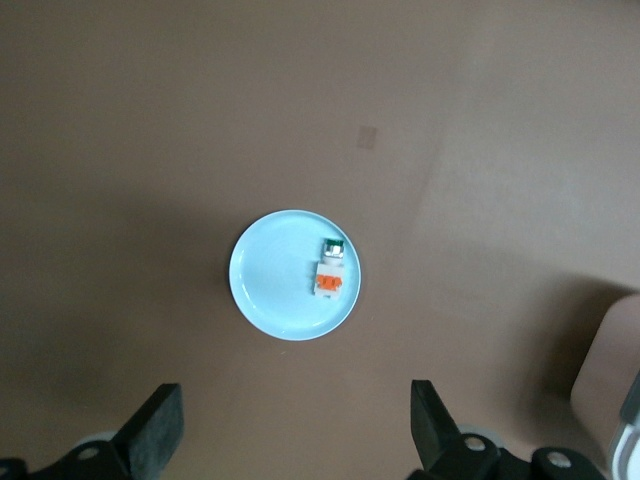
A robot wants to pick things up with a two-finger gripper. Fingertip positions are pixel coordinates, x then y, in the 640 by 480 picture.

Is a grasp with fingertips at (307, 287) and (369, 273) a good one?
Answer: Yes

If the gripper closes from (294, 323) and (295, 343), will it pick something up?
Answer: Yes

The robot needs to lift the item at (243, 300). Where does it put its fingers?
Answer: [[306, 284], [351, 321]]

